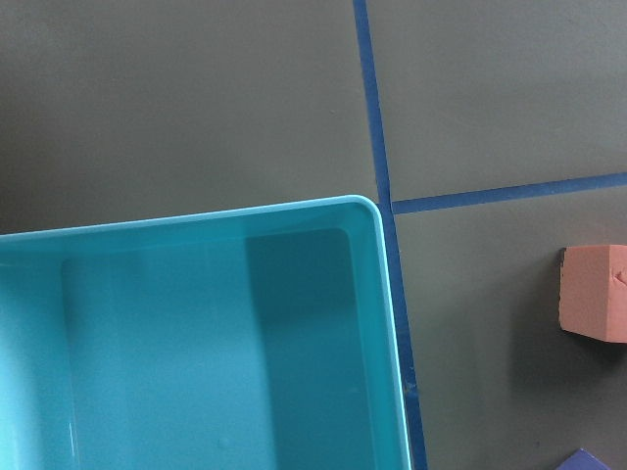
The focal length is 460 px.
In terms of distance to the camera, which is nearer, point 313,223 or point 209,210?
point 313,223

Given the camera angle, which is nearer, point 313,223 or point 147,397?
point 313,223

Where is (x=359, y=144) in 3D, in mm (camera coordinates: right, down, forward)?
(34, -71, 348)

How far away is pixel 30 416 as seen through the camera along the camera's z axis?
0.31 metres

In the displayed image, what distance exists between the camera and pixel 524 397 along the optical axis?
1.117 ft

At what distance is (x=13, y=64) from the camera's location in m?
0.35

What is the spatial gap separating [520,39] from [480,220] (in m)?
0.14

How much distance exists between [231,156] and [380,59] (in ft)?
0.45

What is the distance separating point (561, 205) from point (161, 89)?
31.8 cm

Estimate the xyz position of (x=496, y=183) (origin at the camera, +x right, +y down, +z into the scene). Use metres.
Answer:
(0.138, -0.041, 0.346)

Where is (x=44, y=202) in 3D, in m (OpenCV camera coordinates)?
(-0.207, -0.027, 0.349)

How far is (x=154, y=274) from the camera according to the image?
343 millimetres

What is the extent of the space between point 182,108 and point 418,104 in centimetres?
18.1

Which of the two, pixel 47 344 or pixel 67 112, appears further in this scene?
pixel 67 112

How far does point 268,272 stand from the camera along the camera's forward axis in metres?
0.34

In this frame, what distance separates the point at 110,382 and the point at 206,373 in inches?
2.84

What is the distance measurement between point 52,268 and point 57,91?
13.7cm

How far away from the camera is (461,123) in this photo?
1.140 ft

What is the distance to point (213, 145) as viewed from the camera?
0.35m

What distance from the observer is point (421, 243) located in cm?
34.5

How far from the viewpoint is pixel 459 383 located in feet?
1.12
